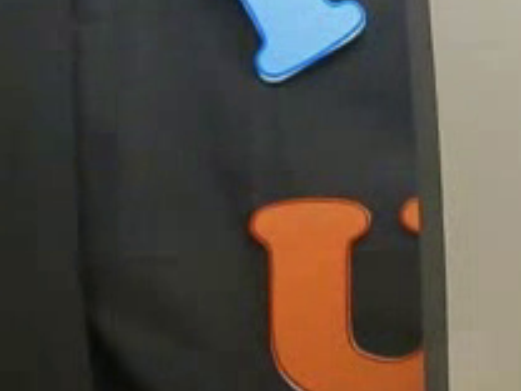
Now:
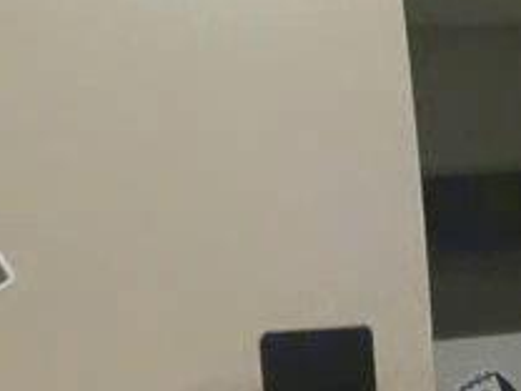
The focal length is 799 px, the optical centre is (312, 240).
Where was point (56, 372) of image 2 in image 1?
out of view
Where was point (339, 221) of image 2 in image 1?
out of view
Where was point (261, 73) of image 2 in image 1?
out of view
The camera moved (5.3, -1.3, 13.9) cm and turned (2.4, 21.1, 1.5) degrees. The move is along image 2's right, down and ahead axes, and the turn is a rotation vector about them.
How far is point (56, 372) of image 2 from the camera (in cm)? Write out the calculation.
Match in image 1: out of view, so can't triangulate
Depth: about 11.6 cm
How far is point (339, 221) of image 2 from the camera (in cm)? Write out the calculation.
Match in image 1: out of view, so can't triangulate
Depth: about 11.9 cm
